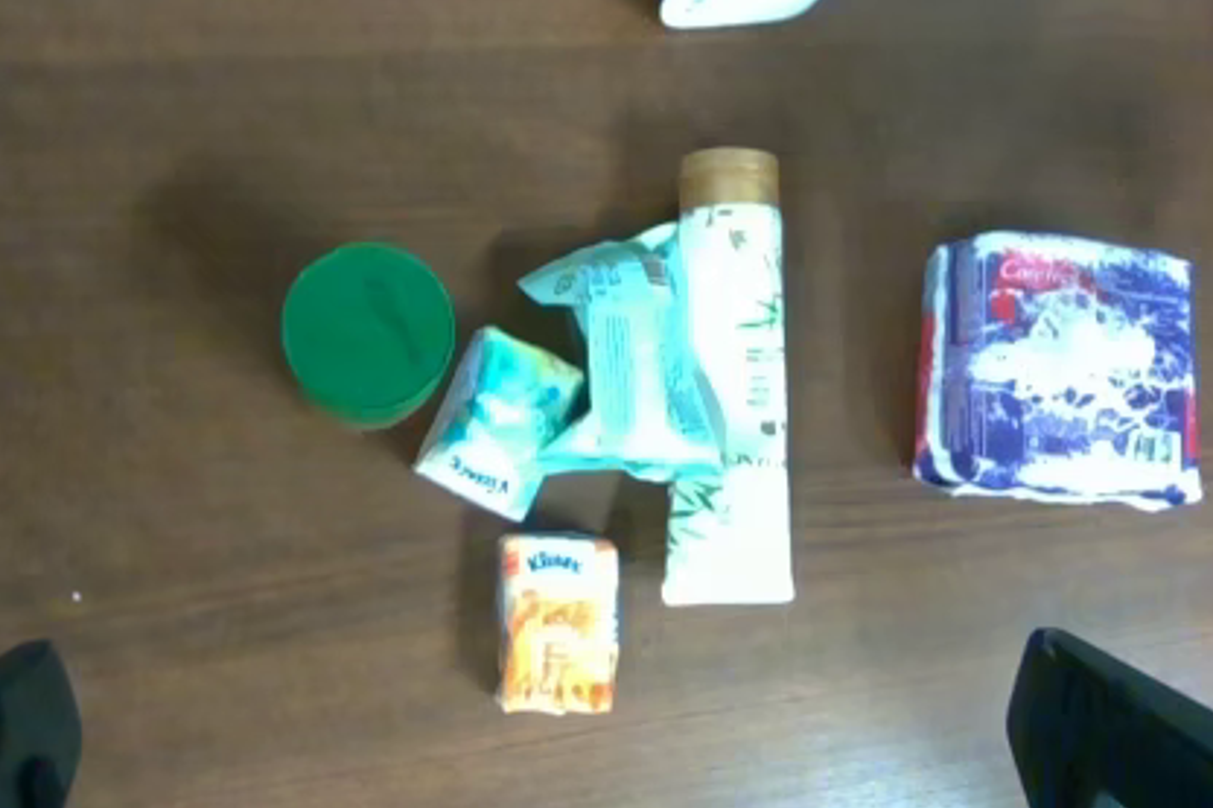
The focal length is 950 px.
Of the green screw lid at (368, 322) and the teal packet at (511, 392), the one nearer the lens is the green screw lid.
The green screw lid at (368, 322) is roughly 63 millimetres across.
